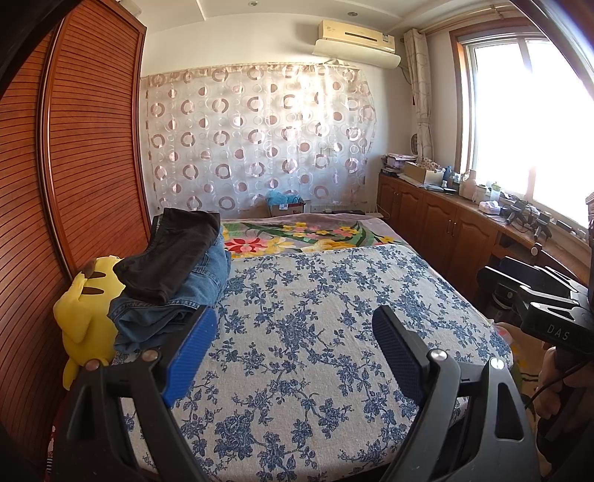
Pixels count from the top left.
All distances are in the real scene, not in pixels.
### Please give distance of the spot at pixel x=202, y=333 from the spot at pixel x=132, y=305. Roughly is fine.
26 cm

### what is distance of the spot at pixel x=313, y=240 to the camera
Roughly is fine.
128 cm

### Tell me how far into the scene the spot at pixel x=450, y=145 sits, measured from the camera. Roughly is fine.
159 cm

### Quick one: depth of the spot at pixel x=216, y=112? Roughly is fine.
172 cm

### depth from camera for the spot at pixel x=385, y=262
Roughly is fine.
54 cm

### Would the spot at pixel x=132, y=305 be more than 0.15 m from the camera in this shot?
yes

